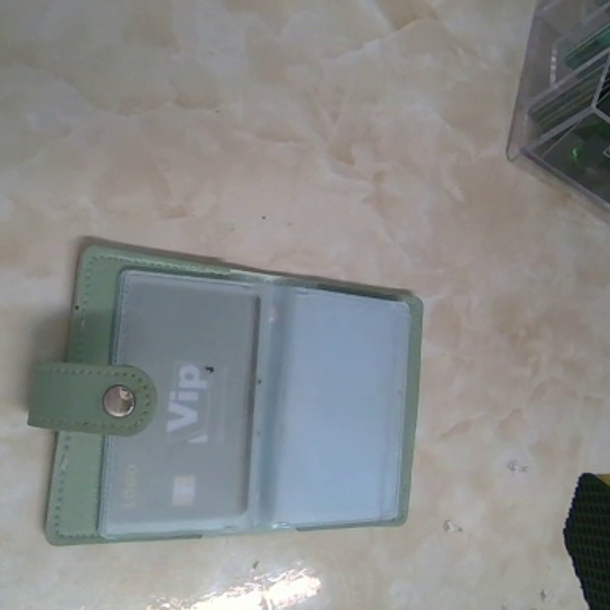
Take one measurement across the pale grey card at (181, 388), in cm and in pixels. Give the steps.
Real size: about 9.5 cm
Endpoints: (172, 531), (189, 278)
Apparent size = sqrt((189 - 172)^2 + (531 - 278)^2) = 254 px
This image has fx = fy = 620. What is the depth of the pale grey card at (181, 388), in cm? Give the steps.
Distance from the camera = focal length * real size / apparent size = 620 * 9.5 / 254 = 23.2 cm
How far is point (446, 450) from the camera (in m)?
0.300
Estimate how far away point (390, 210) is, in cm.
29.3
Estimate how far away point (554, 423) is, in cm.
33.8
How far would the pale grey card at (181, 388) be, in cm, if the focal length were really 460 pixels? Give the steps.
Distance from the camera = focal length * real size / apparent size = 460 * 9.5 / 254 = 17.2 cm
